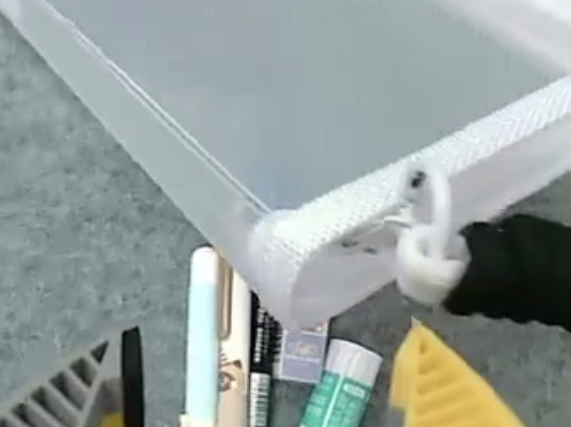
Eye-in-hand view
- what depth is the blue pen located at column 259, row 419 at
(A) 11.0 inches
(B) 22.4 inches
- (A)
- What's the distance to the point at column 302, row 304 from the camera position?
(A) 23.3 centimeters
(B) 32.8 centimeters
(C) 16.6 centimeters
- (C)
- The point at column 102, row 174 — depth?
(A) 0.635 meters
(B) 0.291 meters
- (B)
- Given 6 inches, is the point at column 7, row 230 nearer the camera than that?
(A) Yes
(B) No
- (B)
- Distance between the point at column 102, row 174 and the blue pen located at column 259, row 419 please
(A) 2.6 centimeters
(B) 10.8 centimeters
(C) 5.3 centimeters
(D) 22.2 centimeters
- (B)
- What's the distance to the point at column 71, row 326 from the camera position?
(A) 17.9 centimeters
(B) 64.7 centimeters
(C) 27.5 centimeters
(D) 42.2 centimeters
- (C)
